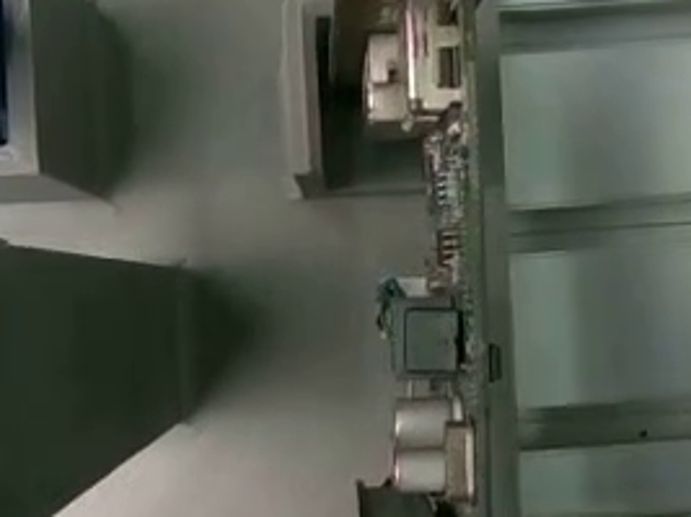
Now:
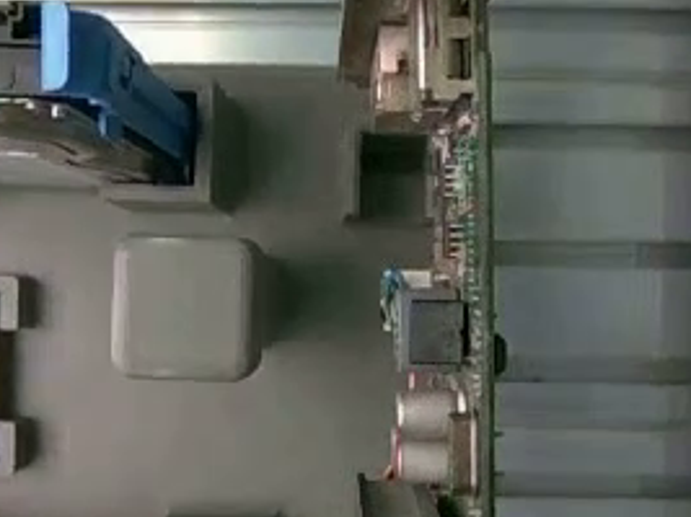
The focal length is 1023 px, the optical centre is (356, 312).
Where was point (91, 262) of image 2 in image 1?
out of view
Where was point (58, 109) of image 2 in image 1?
out of view
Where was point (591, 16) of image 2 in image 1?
out of view
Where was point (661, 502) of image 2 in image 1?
out of view
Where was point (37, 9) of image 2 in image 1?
out of view
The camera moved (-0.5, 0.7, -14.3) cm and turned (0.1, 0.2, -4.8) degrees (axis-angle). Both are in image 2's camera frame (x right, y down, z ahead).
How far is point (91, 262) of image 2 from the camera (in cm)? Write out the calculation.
Match in image 1: out of view, so can't triangulate
Estimated depth: about 34.2 cm
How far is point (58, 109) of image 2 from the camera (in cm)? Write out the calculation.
Match in image 1: out of view, so can't triangulate
Estimated depth: about 20.0 cm
